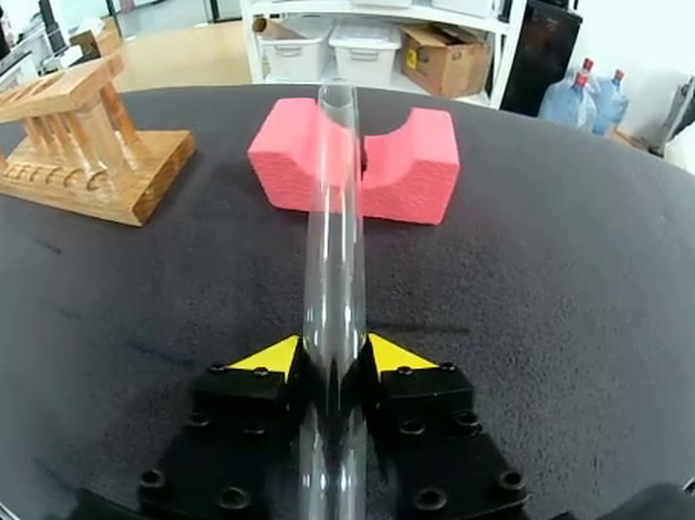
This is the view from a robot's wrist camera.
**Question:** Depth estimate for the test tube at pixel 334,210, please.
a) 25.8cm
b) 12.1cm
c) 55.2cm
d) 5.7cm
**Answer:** b

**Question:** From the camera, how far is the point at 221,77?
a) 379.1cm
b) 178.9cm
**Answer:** b

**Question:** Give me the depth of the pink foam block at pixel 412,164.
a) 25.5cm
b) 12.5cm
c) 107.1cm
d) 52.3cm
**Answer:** b

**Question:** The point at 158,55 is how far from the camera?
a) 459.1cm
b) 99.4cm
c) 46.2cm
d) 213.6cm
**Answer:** d

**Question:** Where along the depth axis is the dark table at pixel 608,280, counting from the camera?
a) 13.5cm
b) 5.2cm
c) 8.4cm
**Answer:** a

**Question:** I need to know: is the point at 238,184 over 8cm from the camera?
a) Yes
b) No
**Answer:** a

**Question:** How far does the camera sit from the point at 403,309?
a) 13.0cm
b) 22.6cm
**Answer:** a

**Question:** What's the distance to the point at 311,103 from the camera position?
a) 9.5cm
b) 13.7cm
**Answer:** b

